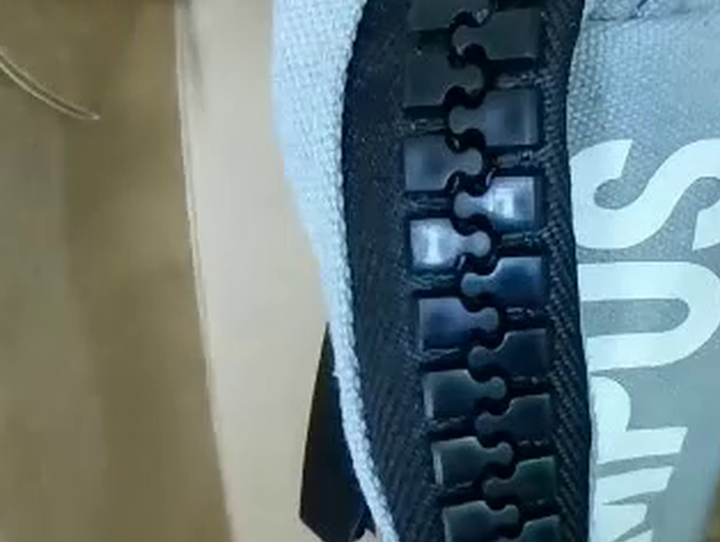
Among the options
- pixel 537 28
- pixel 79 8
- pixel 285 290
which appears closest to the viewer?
pixel 537 28

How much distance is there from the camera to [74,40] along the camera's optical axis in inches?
6.34

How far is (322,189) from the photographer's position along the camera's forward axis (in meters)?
0.092

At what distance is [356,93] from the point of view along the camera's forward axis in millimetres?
82

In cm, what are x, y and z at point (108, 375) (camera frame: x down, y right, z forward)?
(2.3, -5.7, 18.0)

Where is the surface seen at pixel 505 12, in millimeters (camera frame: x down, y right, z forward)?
(-25, 14, 78)

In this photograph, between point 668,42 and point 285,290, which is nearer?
point 668,42

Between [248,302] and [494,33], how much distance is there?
14.2 cm

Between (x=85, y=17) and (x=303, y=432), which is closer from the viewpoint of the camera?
(x=85, y=17)

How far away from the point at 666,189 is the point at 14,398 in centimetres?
12.3

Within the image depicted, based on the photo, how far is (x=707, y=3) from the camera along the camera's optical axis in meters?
0.090

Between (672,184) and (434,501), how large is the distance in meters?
0.049

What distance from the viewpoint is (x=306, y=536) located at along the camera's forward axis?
22.4 cm

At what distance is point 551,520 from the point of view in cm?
8.7

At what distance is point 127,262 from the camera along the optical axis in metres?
0.186

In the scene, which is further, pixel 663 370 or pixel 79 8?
pixel 79 8

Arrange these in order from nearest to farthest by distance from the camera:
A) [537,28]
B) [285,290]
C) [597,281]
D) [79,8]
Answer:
[537,28], [597,281], [79,8], [285,290]

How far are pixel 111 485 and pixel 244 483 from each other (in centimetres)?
5.3

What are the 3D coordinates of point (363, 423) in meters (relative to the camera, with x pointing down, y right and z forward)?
(0.016, 0.000, 0.088)

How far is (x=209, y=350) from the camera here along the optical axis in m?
0.218

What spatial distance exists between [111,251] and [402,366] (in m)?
0.114

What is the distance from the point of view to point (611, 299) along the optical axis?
103 millimetres

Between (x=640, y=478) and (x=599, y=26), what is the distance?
0.065m
